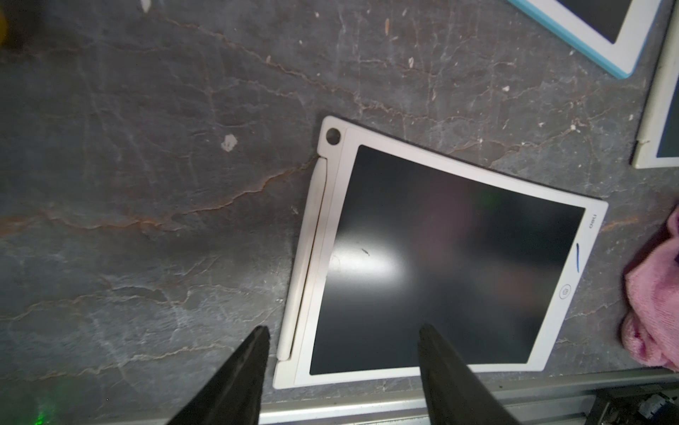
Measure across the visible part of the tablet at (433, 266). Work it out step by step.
Physical size ≈ 15.4 cm
Opposite edges: (399, 376), (465, 163)
Apparent size = √((465 - 399)² + (376 - 163)²) = 223 px
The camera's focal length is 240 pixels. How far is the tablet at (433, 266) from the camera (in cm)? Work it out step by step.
Distance from the camera = focal length · physical size / apparent size = 240 · 15.4 / 223 = 16.6 cm
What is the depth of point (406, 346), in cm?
17.6
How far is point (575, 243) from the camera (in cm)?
20.1
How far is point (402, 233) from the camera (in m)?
0.155
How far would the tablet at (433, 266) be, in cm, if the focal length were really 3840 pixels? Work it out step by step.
Distance from the camera = focal length · physical size / apparent size = 3840 · 15.4 / 223 = 265.2 cm
